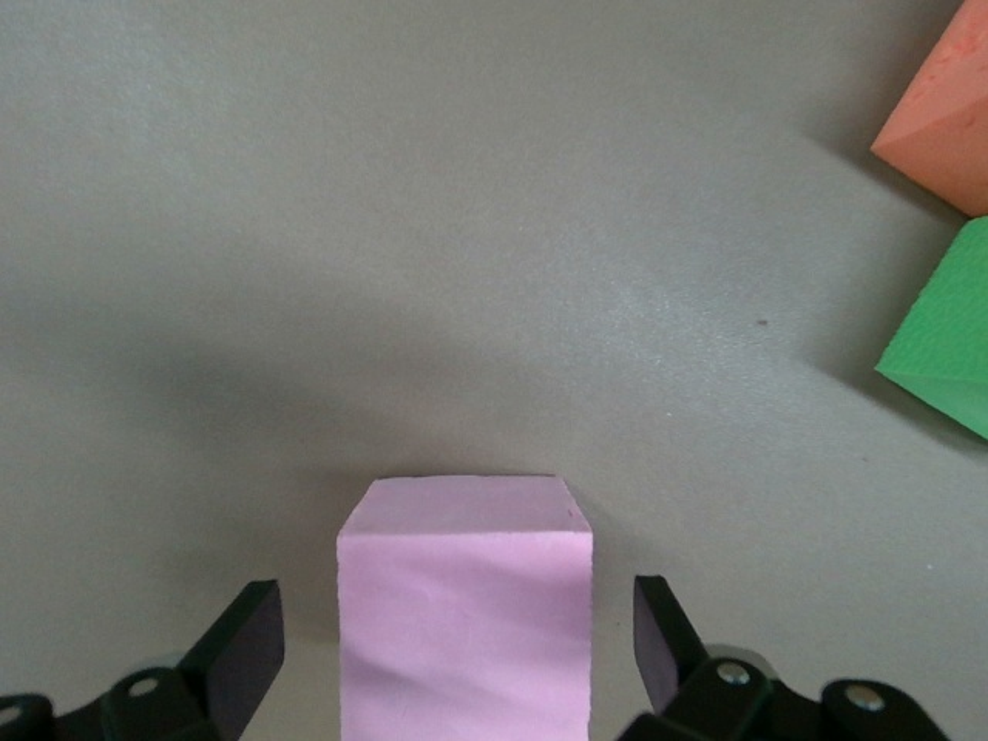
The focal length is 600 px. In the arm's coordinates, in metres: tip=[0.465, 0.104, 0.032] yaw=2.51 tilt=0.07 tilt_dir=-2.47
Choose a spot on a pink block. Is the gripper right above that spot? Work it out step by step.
Pink block: pixel (466, 602)
Spot straight below the gripper: (458, 590)
Offset right in the picture ≈ 0.003 m
Offset up in the picture ≈ 0.006 m (as if seen from straight overhead; perspective puts the point's pixel below the landing spot)
Picture right, in the arm's axes = (cos(yaw), sin(yaw)) = (cos(2.51), sin(2.51)) = (-0.807, 0.590)
Picture up, in the arm's axes = (-sin(yaw), cos(yaw)) = (-0.590, -0.807)
Move = offset right × picture right + offset up × picture up = 0.003 × (-0.807, 0.590) + 0.006 × (-0.590, -0.807) = (-0.006, -0.003) m
New position = tip + move = (0.465, 0.104) + (-0.006, -0.003) = (0.459, 0.101) m
Distance to move = √((-0.006)² + (-0.003)²) = 0.007 m
Lined up (within 0.02 m)? 0.007 < 0.02, so yes
